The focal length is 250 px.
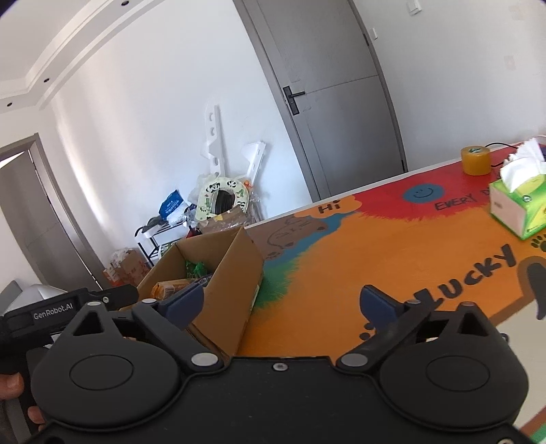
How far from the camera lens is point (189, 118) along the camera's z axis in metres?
1.79

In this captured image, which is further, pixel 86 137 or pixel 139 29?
pixel 86 137

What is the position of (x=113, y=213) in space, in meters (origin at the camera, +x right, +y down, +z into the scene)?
(-1.693, -0.118, 2.180)

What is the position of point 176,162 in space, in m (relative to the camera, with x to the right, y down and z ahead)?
(-0.869, -0.523, 1.944)

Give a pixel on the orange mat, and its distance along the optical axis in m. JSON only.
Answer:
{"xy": [392, 260], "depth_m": 0.347}

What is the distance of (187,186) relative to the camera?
2.04 m

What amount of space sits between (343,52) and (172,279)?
6.239 ft

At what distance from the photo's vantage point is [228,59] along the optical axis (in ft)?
5.21

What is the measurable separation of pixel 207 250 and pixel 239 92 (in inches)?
64.98

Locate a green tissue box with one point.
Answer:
[519,208]

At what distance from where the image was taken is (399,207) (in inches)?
18.27

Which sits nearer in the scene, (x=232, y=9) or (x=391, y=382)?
(x=391, y=382)

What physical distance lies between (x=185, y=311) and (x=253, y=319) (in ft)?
0.84

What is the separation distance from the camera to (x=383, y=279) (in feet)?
1.06

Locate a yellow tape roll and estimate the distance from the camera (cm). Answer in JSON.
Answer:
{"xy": [475, 161], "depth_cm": 43.2}

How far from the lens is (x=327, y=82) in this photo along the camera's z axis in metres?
1.66

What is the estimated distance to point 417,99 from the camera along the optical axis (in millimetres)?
1256

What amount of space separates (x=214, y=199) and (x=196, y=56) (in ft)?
3.76

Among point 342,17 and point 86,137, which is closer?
point 342,17

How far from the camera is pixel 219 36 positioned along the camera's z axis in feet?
4.92
